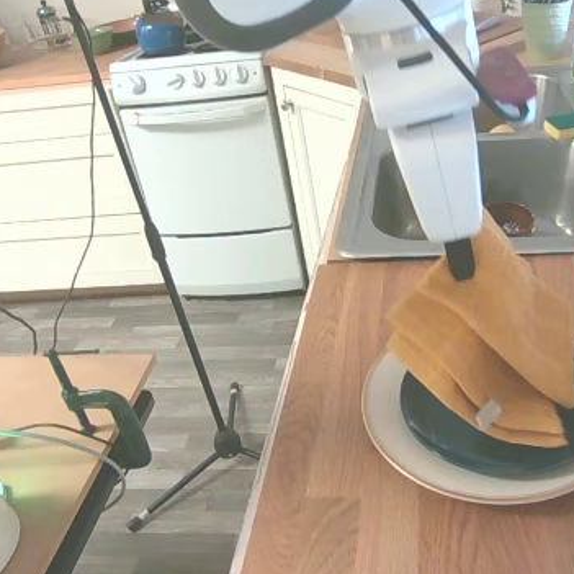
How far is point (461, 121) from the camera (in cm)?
37.6
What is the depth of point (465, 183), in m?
0.39
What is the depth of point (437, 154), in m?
0.38
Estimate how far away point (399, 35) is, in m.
0.39
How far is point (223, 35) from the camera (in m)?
0.38
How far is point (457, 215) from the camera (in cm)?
39.6
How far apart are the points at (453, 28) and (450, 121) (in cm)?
6.4
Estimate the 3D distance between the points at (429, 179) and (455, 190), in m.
0.02
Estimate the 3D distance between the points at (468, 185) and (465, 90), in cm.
5.7
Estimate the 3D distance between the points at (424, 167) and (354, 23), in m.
0.10
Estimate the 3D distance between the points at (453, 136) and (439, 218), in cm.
5.2
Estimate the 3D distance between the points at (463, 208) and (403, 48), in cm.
10.6
